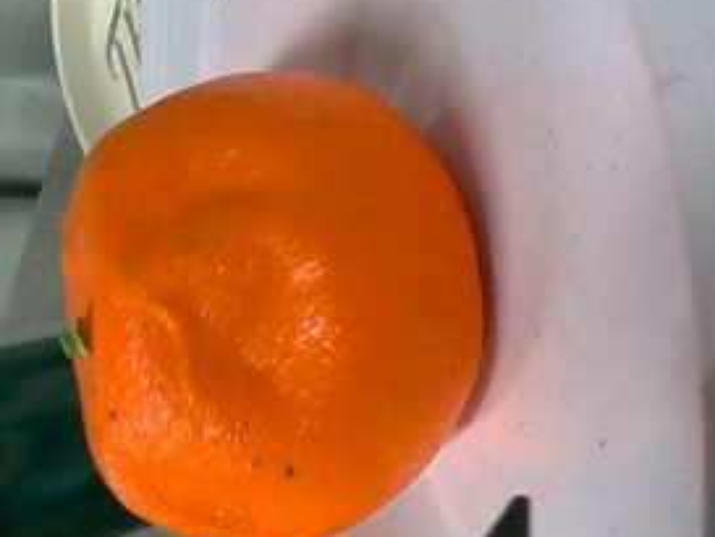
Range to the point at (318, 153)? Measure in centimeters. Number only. 15.2
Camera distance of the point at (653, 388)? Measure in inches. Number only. 5.4
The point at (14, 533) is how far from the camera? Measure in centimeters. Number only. 31.7
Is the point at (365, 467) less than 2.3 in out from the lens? no
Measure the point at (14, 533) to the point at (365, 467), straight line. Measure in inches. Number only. 8.1
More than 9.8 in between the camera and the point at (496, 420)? no
